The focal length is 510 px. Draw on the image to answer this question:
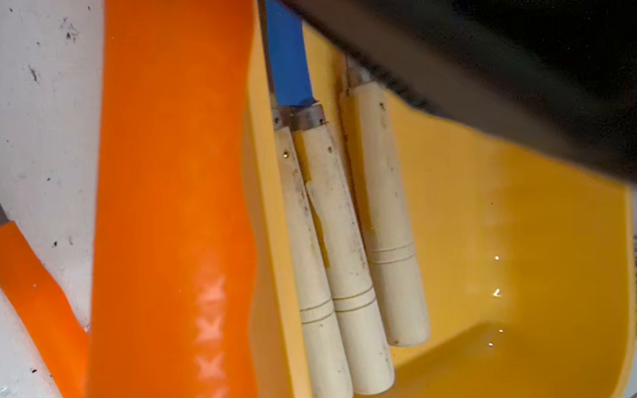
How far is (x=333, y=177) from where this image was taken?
0.826 ft

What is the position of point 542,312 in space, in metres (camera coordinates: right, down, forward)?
(0.126, 0.067, 0.359)

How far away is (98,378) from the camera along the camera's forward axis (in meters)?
0.064

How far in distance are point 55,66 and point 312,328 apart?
5.91 inches

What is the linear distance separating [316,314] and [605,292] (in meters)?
0.186

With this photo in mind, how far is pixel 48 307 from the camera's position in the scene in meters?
0.170

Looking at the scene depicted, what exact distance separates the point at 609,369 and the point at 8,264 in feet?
1.046

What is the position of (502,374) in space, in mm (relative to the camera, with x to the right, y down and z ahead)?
(101, 98, 336)

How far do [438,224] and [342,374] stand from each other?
12.4 cm

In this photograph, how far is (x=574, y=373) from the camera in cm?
33.4

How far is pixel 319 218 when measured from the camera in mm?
250

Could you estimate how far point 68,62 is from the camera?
191 mm

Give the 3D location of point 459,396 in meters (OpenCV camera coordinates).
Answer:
(0.074, 0.105, 0.314)

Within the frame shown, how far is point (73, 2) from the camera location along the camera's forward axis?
194mm

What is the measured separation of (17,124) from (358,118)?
16.2 cm

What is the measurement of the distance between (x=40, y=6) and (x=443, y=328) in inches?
10.91

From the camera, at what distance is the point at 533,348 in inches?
13.88

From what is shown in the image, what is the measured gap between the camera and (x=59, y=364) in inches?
6.77
